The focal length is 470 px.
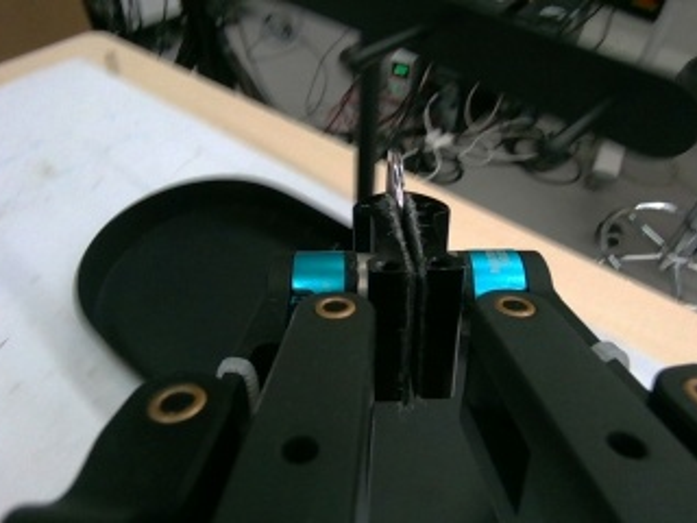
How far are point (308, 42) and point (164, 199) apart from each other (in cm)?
190.0

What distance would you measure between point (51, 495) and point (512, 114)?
1.643 m

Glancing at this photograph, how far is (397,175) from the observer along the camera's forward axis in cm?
11.1

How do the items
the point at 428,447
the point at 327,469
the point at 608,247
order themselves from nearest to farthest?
1. the point at 327,469
2. the point at 428,447
3. the point at 608,247

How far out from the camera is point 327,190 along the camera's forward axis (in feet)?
1.286

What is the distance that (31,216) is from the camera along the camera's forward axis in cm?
36.3

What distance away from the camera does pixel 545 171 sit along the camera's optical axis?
4.501 ft

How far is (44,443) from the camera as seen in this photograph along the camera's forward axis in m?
0.247

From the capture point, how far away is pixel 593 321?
1.016 feet

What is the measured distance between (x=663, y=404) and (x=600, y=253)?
123.4cm

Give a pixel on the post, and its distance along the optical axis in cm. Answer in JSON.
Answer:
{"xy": [367, 120], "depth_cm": 22.4}

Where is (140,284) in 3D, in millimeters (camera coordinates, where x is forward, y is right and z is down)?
(315, -138, 15)

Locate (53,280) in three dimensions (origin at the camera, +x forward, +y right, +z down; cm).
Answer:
(32.1, -19.9, 1.2)

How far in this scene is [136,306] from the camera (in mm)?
304

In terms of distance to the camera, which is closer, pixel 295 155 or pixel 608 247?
pixel 295 155

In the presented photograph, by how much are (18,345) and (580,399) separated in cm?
32.4

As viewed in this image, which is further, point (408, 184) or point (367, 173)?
point (408, 184)

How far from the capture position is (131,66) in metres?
0.560
